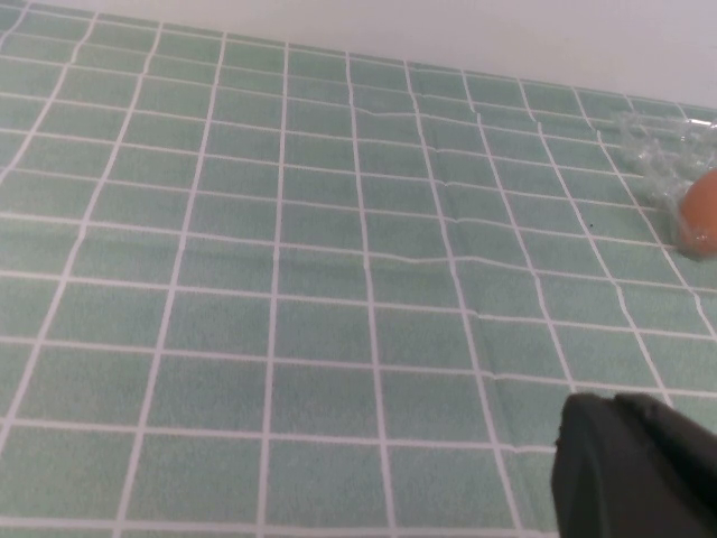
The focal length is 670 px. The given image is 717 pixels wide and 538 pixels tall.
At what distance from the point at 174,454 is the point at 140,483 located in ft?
0.059

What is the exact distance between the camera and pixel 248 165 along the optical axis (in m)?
0.461

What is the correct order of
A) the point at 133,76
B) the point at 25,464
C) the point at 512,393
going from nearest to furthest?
the point at 25,464
the point at 512,393
the point at 133,76

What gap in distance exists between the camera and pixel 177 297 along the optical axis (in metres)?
0.358

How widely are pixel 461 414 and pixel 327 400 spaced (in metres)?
0.063

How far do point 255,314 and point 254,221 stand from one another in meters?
0.081

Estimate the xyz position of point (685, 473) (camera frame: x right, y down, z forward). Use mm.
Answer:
(43, 25, 88)

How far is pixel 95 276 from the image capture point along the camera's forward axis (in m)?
0.361

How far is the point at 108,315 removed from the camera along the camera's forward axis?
0.342m

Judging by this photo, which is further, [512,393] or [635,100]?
[635,100]

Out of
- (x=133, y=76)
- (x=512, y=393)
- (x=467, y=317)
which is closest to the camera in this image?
(x=512, y=393)

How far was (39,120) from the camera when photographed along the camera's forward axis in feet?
1.506

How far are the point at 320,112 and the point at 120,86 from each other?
0.492ft

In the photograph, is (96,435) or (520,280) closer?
(96,435)

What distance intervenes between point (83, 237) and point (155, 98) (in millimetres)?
163

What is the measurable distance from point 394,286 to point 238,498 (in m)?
0.157

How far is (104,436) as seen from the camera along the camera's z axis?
0.958 ft

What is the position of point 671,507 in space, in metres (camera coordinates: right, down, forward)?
(0.036, 0.026, 0.077)

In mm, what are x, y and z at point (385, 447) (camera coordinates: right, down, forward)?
(14, 76, 301)

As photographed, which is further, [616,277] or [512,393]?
[616,277]

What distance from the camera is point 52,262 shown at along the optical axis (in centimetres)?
36.3

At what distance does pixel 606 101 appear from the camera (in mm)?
596

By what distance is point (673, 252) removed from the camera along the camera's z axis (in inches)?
16.98
